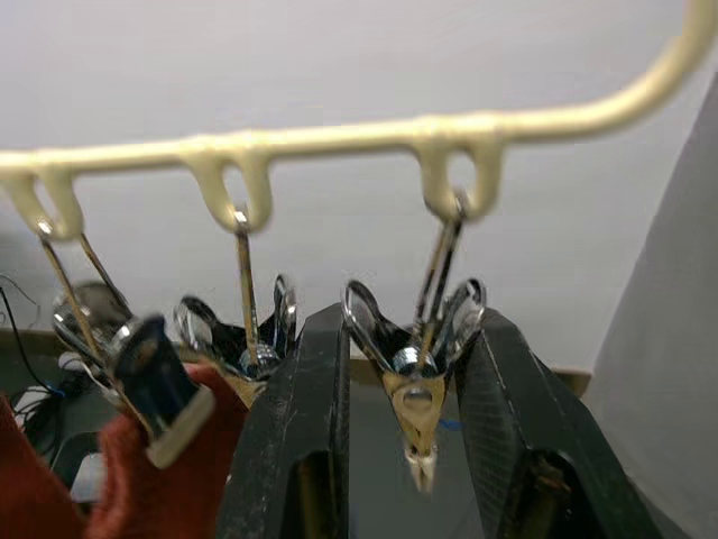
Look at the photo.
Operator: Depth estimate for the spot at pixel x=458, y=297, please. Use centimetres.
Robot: 9.0 centimetres
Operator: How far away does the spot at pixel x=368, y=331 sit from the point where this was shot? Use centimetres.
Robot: 8.9 centimetres
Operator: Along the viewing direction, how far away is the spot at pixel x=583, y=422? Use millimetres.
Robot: 66 millimetres
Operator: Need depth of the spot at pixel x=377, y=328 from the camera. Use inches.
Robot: 3.5 inches
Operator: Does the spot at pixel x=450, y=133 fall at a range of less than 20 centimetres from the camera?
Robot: yes
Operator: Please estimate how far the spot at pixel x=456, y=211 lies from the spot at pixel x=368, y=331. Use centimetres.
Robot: 3.0 centimetres
